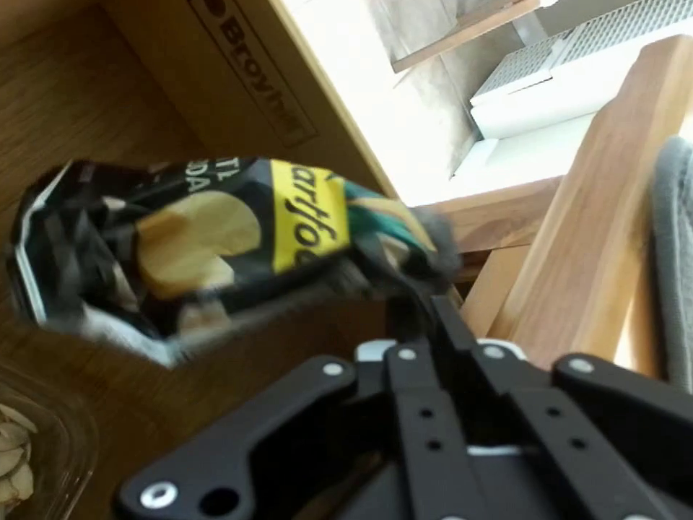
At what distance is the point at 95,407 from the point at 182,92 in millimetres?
195

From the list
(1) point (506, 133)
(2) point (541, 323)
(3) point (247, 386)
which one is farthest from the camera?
(1) point (506, 133)

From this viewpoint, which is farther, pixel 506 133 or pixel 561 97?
pixel 506 133

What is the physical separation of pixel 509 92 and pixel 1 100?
1.69 metres

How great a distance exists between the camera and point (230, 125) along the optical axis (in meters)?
0.33

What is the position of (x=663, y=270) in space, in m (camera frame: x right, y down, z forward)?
(0.111, 0.004, 0.191)

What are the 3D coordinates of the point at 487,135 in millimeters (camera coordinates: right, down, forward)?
(495, -438, 1885)

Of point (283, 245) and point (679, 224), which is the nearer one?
point (283, 245)

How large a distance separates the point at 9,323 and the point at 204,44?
18.1cm

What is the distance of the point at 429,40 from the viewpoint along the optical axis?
1784mm

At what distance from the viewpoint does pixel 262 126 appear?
31.3 centimetres

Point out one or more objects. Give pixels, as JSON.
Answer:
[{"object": "crinkly black chip packet", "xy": [210, 238]}]

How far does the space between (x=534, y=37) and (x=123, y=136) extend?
1.91 meters

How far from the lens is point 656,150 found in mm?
235

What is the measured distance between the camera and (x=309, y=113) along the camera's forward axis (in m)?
0.29

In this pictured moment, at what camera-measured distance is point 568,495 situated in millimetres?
81

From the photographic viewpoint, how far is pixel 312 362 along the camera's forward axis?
0.401ft

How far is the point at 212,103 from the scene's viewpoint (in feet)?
1.06
